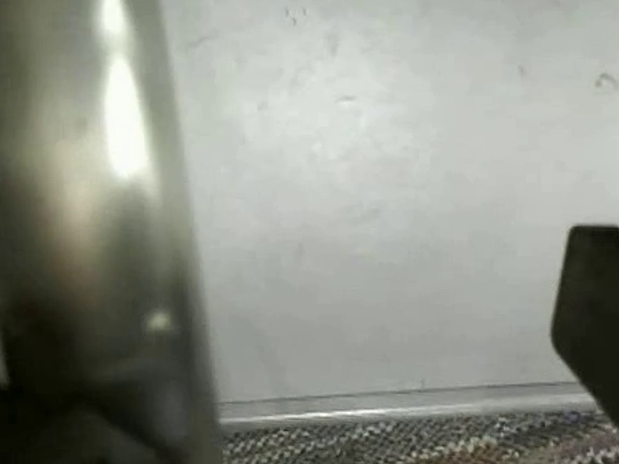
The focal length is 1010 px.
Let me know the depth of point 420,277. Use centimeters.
About 94.0 centimeters
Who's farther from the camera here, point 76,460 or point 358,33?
Point 358,33
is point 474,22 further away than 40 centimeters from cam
Yep
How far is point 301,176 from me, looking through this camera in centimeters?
About 89.9 centimeters
